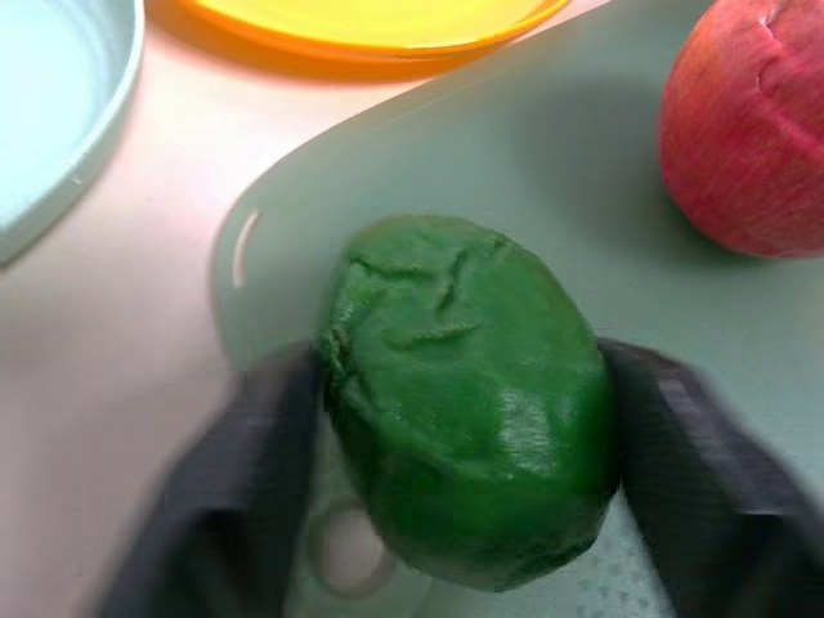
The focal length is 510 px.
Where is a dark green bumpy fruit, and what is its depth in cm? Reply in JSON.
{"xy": [470, 393], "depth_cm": 7.6}
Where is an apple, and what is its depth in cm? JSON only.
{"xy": [742, 115], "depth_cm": 11.4}
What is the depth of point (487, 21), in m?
0.19
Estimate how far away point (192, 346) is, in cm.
12.5
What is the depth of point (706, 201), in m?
0.13
